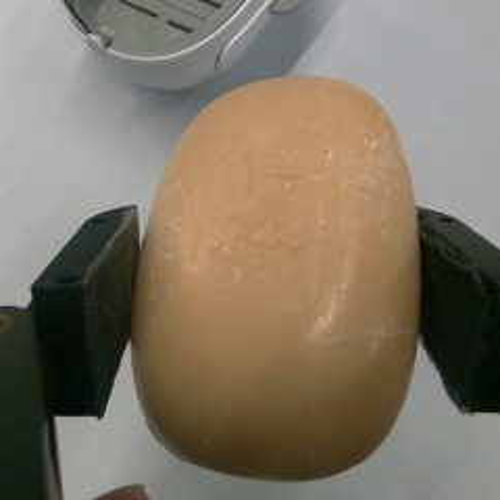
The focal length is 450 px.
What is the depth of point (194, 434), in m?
0.08
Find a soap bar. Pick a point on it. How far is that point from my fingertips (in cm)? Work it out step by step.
Where the fingertips would meet: pixel (280, 258), depth ≈ 11.2 cm
Soap bar: pixel (273, 313), depth ≈ 7.8 cm
Ahead = object depth − fingertip depth = 7.8 − 11.2 = -3.4 cm
Right of the fingertips ≈ -0.4 cm
Down from the fingertips ≈ 0.9 cm
Distance = √(ahead² + right² + down²) = √((-3.4)² + (-0.4)² + 0.9²) = 3.5 cm
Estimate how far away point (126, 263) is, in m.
0.09
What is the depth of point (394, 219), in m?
0.09
